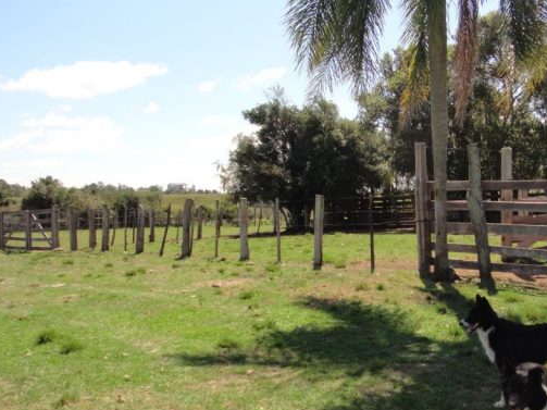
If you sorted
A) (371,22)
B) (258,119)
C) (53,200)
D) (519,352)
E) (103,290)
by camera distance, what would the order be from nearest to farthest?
(519,352) → (371,22) → (103,290) → (258,119) → (53,200)

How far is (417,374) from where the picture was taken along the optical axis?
5774mm

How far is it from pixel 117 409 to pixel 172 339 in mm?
2565

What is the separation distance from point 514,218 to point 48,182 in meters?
60.6

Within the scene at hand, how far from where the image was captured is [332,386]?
5.59 m

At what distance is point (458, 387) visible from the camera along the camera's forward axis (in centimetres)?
534

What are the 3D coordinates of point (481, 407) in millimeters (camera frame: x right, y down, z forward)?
(1947, 1897, 4798)

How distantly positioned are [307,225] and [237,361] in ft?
78.4

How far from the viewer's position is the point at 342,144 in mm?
33566

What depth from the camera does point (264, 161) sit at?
3494 cm

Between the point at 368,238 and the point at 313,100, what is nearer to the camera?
the point at 313,100

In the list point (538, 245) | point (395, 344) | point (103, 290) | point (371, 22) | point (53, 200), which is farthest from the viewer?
point (53, 200)

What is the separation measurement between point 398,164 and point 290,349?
2863 centimetres

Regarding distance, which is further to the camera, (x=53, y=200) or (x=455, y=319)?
(x=53, y=200)

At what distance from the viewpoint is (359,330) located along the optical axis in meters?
7.85

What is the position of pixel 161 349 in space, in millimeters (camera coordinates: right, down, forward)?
(-1565, 2032, 7475)

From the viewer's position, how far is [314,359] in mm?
6622

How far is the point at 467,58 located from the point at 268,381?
26.7 ft

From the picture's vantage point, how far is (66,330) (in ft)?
29.3

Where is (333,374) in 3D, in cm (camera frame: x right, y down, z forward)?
(69, 195, 598)

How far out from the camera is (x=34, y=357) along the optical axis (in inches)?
293

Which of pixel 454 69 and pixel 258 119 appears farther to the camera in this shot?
pixel 258 119

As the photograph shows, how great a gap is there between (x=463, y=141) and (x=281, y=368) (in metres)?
30.1
